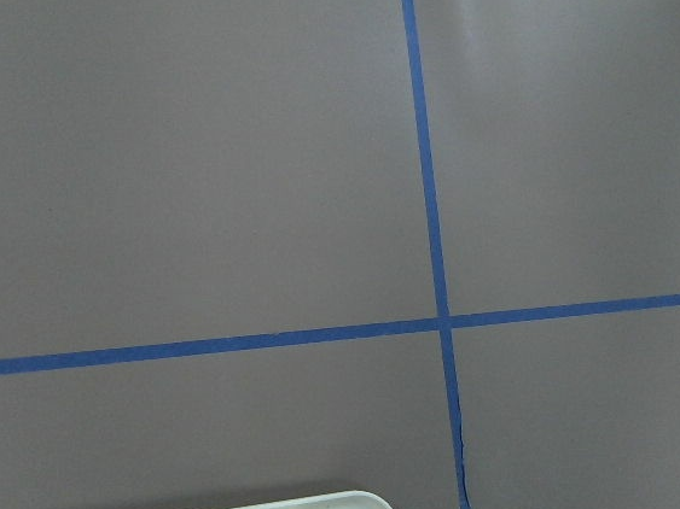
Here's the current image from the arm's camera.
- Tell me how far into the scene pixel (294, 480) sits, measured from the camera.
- 397 mm
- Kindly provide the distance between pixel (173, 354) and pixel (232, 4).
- 271 mm
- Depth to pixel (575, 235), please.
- 481 mm
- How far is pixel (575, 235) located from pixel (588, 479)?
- 202 mm
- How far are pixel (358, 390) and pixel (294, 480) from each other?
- 78 mm
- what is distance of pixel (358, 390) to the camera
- 418 mm
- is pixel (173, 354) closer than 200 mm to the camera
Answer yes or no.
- No
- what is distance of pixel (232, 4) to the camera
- 442 mm
